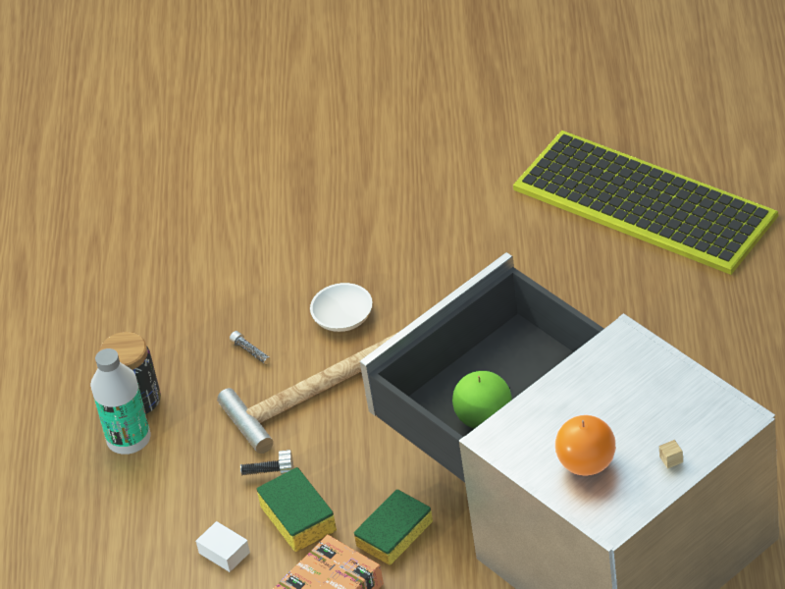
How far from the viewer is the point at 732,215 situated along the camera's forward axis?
4.038 meters

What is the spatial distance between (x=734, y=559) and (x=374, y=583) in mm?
452

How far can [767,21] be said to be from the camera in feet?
14.242

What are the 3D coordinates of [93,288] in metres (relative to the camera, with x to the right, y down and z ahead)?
(-0.423, -0.009, 4.108)

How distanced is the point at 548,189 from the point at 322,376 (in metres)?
0.461

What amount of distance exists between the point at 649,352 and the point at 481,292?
10.33 inches

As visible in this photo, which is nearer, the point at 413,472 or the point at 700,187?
the point at 413,472

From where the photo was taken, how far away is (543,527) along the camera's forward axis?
11.412ft

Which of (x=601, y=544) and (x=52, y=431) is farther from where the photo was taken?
(x=52, y=431)

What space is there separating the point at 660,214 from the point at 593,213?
0.096 m

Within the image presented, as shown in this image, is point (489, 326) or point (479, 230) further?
point (479, 230)

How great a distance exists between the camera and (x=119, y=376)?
379.6 cm

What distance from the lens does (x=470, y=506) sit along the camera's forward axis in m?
3.606

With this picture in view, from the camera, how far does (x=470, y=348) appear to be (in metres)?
3.773

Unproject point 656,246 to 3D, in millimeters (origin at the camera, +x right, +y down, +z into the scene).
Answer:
(368, -66, 4036)

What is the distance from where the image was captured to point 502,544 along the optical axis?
11.799ft

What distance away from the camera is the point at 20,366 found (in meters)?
4.016
